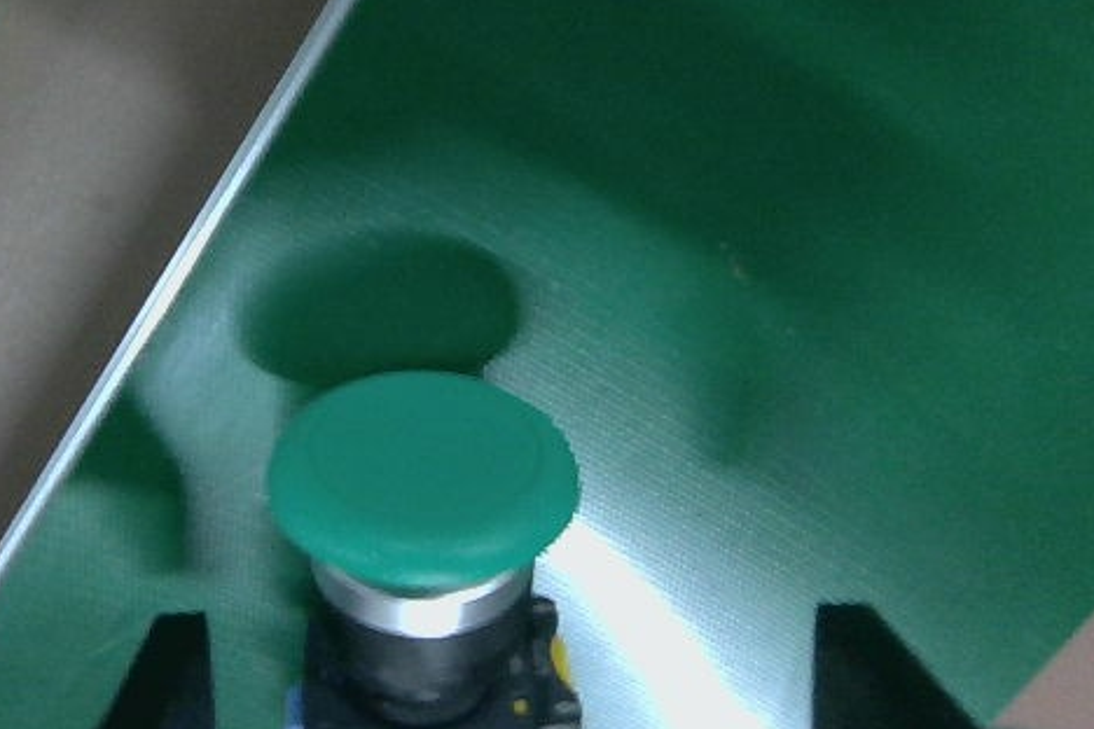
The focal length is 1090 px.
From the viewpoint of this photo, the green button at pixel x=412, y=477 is 5.2 in away.
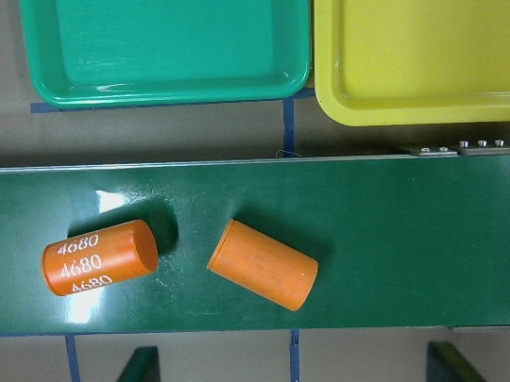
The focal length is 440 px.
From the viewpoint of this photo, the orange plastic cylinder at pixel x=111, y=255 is 13.7 in away.
